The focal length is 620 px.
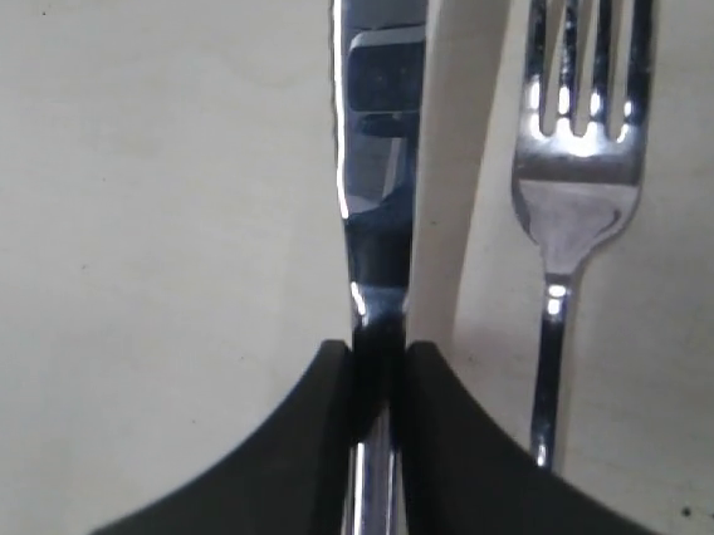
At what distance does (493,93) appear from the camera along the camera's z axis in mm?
136

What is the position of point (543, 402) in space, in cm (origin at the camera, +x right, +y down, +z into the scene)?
(3.9, 2.8, 13.2)

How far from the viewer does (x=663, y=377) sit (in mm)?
123

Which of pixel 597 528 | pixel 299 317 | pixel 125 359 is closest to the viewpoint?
pixel 597 528

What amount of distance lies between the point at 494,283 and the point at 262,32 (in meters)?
0.089

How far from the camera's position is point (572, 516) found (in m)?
0.064

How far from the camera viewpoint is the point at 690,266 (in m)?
0.120

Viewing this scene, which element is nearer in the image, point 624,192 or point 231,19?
point 624,192

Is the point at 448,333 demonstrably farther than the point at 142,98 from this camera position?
No

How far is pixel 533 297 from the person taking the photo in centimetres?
13.3

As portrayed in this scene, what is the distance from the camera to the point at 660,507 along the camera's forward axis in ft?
0.403

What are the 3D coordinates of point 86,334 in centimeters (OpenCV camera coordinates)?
(-8.0, 2.0, 18.5)

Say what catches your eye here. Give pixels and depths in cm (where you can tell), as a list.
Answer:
- steel knife (381,181)
- steel fork (578,195): 12.8 cm
- table (150,206): 17.6 cm

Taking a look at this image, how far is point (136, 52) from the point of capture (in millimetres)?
178

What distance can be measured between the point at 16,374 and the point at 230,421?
8.0 cm

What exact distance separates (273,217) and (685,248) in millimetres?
94

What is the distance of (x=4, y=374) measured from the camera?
0.199 meters

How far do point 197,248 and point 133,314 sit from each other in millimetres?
29
